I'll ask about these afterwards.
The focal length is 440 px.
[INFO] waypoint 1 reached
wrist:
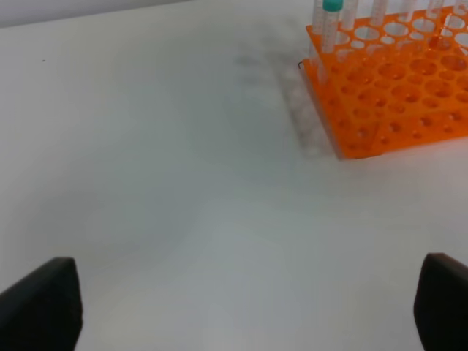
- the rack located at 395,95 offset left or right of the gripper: right: 0.16m
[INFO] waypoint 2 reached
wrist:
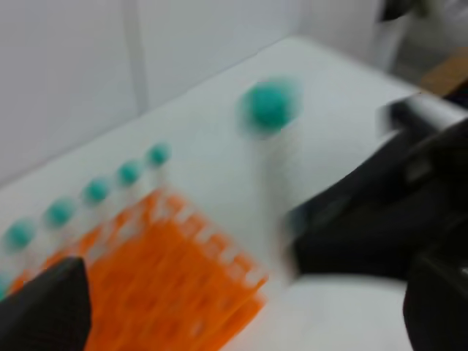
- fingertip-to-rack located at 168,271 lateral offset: left: 0.07m
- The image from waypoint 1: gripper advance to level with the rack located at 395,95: 0.35m
